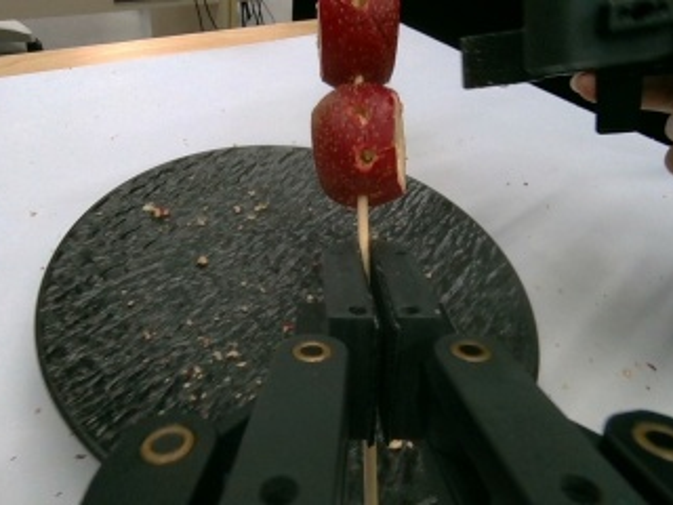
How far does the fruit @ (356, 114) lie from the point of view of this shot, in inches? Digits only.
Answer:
3.9
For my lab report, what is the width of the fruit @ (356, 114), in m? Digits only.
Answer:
0.020
